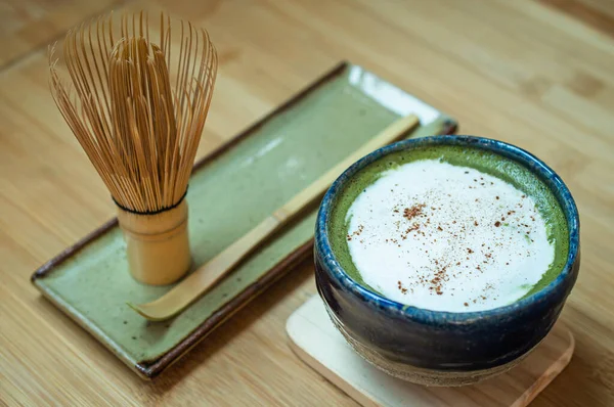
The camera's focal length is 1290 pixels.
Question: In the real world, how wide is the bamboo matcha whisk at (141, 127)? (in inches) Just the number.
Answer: 1.9

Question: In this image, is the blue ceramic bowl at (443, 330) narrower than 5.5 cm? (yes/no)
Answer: no

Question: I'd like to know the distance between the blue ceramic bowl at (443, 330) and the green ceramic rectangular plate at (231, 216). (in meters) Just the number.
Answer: 0.152

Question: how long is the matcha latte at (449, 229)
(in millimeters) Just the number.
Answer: 84

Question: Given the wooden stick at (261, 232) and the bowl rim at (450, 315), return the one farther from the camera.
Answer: wooden stick

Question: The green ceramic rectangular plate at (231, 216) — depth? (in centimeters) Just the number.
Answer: 54.9

